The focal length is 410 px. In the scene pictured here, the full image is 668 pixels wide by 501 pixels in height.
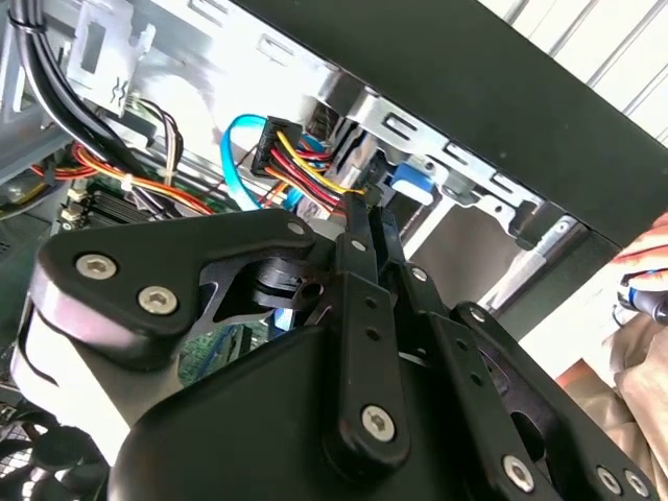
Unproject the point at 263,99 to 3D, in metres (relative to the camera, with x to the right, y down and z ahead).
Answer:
(-0.050, -0.106, 0.295)

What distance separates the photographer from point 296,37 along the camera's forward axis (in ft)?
0.40

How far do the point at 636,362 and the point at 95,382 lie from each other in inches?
20.30

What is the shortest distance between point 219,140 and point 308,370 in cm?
27.0

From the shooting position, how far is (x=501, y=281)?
0.18 metres

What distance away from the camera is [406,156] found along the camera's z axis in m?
0.16

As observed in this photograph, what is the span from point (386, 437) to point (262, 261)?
0.06 metres

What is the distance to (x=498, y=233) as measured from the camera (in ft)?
0.69

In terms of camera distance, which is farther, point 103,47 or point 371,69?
point 103,47

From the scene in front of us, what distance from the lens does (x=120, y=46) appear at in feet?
0.73

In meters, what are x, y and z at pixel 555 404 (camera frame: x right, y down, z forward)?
(0.051, 0.036, 0.095)

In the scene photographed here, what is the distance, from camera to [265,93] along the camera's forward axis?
293 millimetres

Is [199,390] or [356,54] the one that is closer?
[199,390]

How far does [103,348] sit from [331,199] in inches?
4.31

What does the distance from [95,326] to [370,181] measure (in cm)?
12.6

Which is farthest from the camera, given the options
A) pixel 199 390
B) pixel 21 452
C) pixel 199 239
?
pixel 21 452

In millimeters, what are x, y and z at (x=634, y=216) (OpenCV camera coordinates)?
(112, -12, 152)

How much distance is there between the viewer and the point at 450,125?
0.13 metres

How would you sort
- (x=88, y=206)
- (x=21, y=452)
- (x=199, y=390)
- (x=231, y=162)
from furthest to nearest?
(x=21, y=452)
(x=88, y=206)
(x=231, y=162)
(x=199, y=390)

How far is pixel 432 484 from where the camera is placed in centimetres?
6.6

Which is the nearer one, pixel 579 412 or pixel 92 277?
pixel 92 277

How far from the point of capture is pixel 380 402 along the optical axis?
0.07m

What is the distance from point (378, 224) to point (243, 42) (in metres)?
0.07
